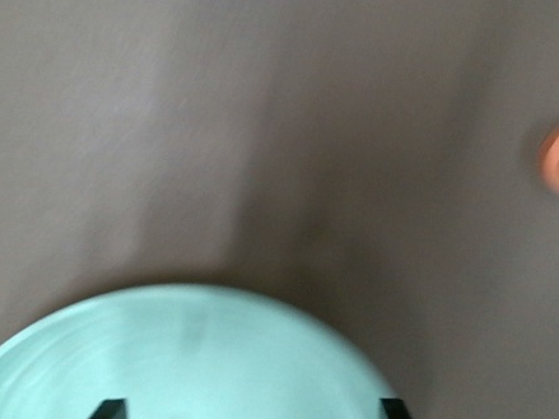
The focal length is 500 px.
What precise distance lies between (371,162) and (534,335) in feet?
0.370

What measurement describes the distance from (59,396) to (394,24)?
0.201 m

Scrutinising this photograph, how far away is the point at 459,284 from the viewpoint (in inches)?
8.42

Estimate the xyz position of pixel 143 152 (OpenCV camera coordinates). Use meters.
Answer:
(-0.053, -0.022, 0.193)

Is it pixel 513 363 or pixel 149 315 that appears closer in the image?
pixel 149 315

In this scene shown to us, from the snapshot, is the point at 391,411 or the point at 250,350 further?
the point at 250,350

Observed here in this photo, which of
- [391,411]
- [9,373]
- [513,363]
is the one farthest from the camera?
[513,363]

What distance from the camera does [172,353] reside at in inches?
7.94

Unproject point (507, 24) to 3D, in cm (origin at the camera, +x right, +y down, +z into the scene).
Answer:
(9.0, -7.3, 19.5)

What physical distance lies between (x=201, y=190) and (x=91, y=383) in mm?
93

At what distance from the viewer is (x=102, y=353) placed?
198mm

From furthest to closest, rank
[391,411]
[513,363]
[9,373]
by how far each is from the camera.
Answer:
[513,363]
[9,373]
[391,411]

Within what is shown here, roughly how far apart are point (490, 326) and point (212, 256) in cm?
12.9

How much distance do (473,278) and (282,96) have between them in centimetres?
11.4

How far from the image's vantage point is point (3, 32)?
0.594ft

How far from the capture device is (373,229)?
8.10 inches

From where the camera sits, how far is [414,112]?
0.198 metres

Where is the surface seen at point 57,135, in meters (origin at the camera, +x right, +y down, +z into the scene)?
(-0.084, -0.028, 0.189)

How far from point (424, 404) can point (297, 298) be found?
0.265ft

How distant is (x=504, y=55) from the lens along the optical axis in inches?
7.76

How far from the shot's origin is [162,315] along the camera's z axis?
7.60 inches

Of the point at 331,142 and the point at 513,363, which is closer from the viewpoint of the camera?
the point at 331,142

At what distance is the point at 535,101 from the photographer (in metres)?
0.201
